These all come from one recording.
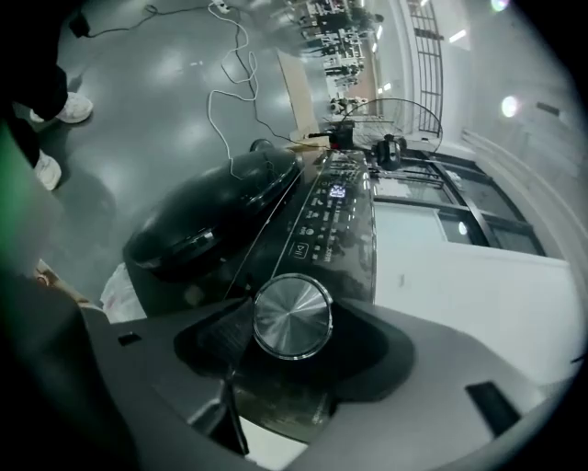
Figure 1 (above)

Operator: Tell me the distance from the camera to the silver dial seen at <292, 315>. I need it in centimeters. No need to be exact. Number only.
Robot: 9
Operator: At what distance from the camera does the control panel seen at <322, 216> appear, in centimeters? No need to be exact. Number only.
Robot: 18
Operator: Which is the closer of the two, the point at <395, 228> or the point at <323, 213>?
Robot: point at <323, 213>
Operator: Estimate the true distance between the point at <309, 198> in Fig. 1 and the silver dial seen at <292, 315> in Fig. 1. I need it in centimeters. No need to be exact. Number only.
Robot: 17
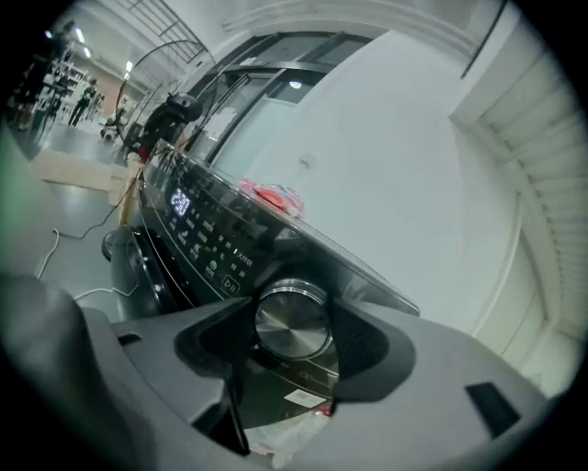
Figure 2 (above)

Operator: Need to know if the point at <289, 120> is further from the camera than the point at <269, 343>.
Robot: yes
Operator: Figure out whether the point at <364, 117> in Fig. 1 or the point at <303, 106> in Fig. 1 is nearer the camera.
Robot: point at <303, 106> in Fig. 1
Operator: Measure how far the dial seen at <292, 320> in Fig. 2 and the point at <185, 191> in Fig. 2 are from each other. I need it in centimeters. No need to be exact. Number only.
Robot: 16
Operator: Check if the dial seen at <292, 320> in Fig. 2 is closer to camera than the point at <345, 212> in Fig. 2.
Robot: yes
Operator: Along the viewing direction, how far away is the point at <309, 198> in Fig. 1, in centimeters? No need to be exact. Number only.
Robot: 21
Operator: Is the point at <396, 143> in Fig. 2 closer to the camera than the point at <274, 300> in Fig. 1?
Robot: no
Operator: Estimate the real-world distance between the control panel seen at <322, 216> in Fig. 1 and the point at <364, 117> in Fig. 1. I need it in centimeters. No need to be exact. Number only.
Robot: 471
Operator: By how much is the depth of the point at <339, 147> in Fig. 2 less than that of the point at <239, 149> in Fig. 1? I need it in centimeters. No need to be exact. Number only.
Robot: 13
